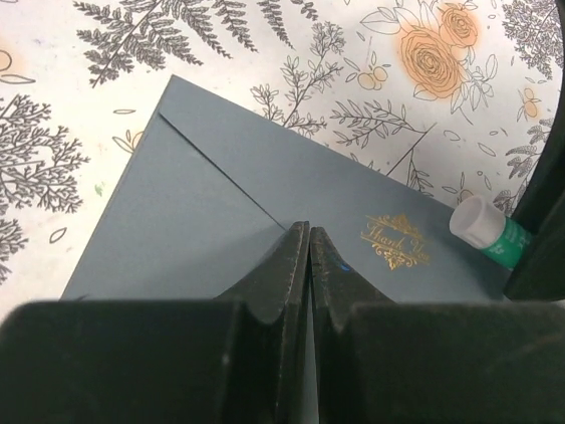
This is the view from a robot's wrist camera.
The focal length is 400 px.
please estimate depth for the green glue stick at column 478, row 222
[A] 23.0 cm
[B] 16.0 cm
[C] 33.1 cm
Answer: [B]
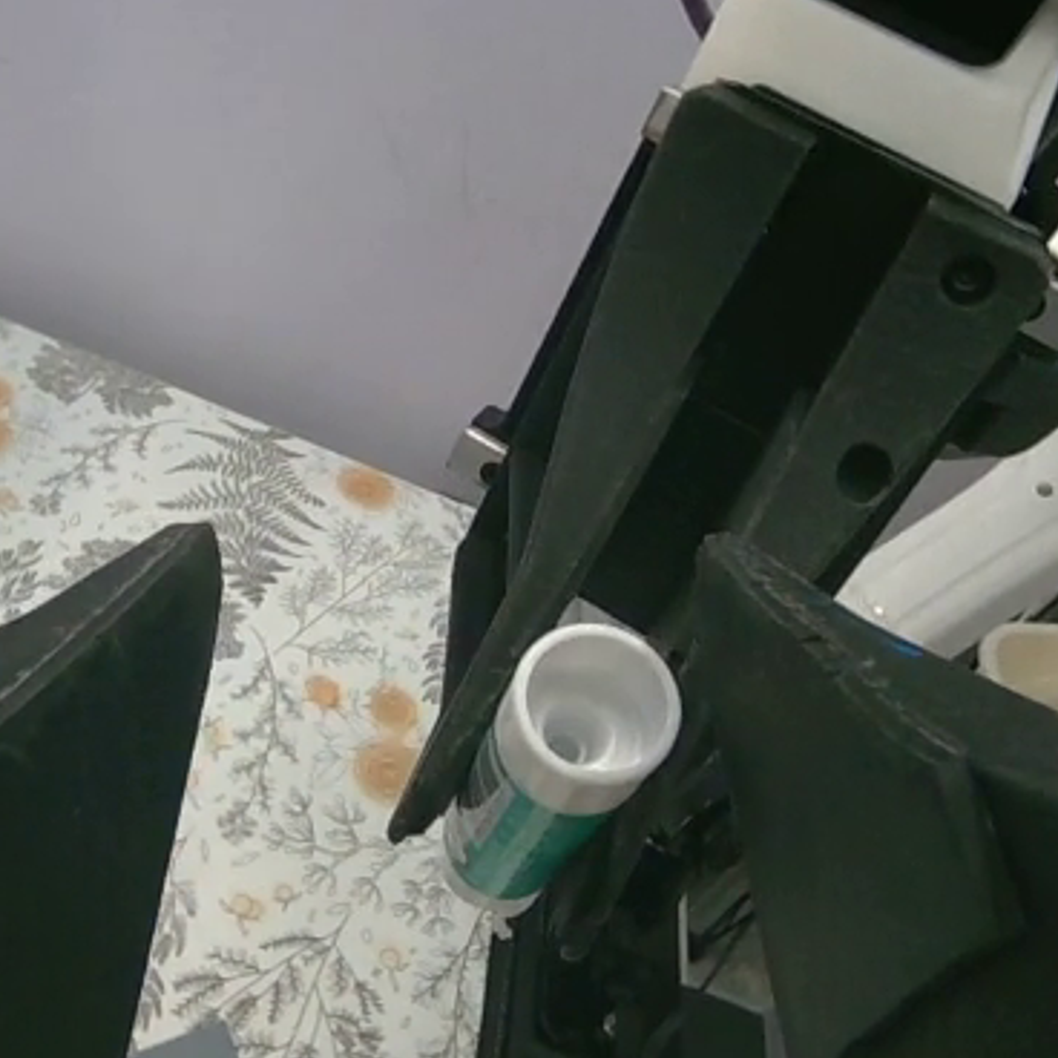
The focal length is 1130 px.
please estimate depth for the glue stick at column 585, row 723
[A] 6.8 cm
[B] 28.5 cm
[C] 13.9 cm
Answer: [C]
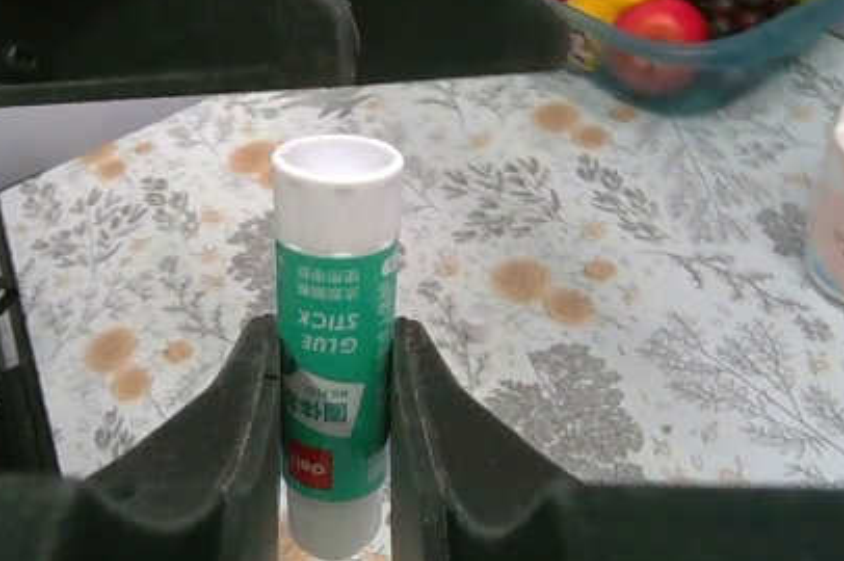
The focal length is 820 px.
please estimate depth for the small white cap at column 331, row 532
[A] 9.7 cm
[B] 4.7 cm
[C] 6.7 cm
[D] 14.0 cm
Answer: [D]
